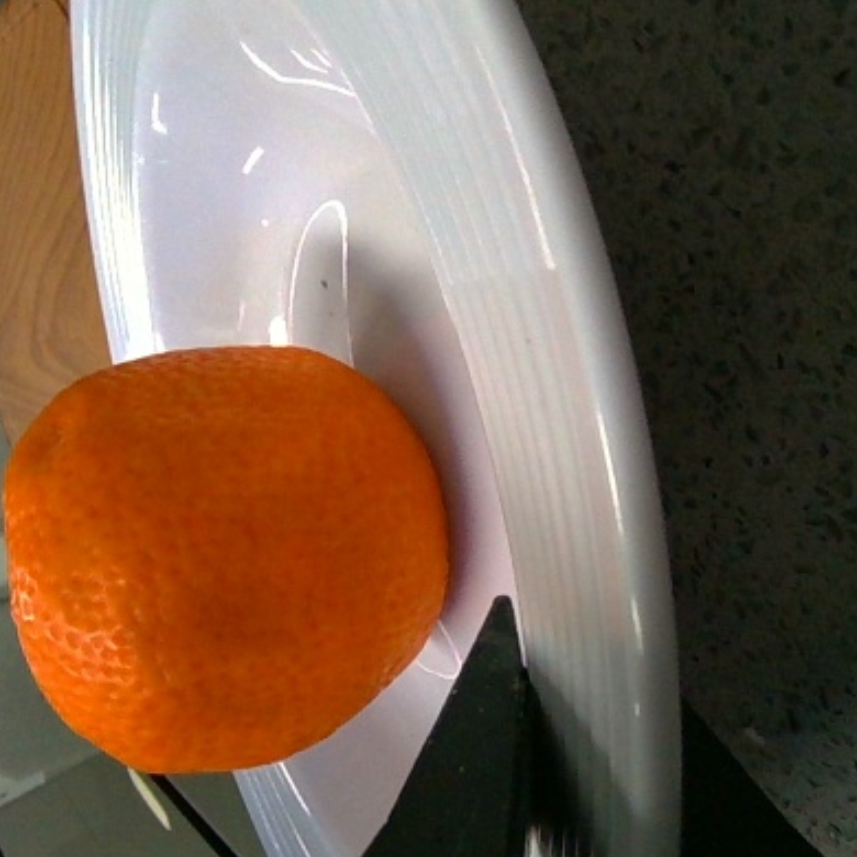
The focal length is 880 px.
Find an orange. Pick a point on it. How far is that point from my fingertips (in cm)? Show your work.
Where the fingertips would meet: pixel (529, 621), depth ≈ 10.0 cm
Orange: pixel (220, 554), depth ≈ 12.2 cm
Forward = object depth - fingertip depth = 12.2 - 10.0 = 2.2 cm
Right of the fingertips ≈ -4.1 cm
Down from the fingertips ≈ -0.4 cm
Distance = √(forward² + right² + down²) = √(2.2² + (-4.1)² + (-0.4)²) = 4.7 cm
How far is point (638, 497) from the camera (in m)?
0.06
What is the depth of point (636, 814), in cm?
7.1
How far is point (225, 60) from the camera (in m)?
0.15
